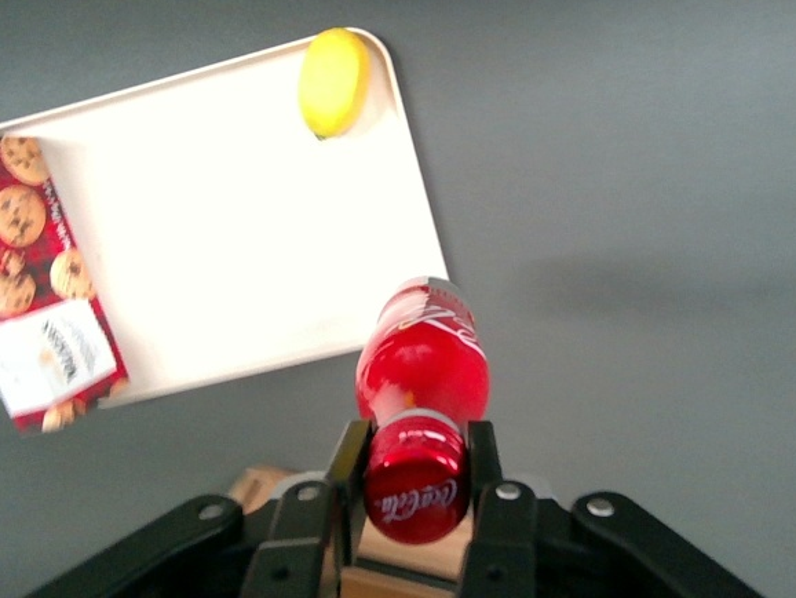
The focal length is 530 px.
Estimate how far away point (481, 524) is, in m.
0.10
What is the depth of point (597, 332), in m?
0.48
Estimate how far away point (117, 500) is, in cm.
52.5
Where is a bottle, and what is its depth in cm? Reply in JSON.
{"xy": [423, 371], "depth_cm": 16.4}
